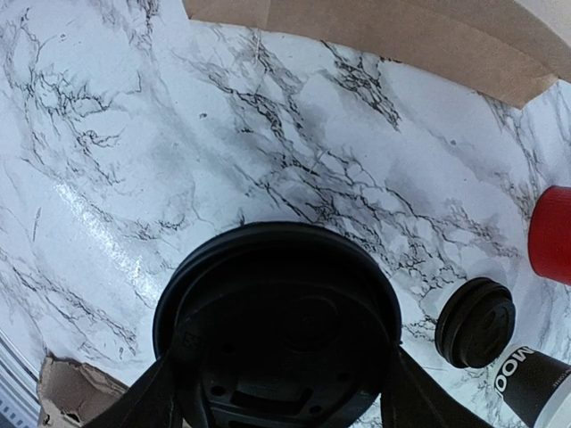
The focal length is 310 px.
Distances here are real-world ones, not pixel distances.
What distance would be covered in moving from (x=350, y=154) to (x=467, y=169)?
11.2 centimetres

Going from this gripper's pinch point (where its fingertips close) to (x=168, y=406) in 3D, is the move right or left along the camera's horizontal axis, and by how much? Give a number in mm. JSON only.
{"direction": "left", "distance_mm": 34}

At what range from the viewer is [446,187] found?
22.9 cm

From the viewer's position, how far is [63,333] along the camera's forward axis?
203 millimetres

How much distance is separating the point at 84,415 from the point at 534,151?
1.585 feet

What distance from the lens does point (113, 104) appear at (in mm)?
192

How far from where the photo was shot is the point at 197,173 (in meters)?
0.20

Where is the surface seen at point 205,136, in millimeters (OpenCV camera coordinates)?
(-50, -51, 203)

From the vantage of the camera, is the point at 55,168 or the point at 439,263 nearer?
the point at 55,168

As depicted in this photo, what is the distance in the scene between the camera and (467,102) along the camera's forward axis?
0.22 m

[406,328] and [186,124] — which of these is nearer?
[186,124]

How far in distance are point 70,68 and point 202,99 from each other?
4.50 inches

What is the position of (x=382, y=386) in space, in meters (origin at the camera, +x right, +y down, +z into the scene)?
(0.035, 0.059, 0.089)

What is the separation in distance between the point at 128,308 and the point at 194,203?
9.7 cm

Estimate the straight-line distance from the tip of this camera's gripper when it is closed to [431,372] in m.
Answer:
0.24

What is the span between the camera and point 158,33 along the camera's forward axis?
0.19 m

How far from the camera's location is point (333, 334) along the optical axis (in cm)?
8.1

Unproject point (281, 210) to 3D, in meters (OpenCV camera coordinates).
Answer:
(0.002, 0.000, 0.215)

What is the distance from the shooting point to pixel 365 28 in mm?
177

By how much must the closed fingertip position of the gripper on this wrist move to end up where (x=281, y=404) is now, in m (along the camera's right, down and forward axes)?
(0.000, 0.012, -0.005)

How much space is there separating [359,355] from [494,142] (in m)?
0.25

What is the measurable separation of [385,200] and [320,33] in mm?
132

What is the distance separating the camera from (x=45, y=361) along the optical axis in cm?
19.9

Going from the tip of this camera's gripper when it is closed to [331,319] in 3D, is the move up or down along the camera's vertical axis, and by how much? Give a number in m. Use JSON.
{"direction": "up", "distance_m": 0.022}

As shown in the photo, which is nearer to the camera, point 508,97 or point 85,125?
point 85,125
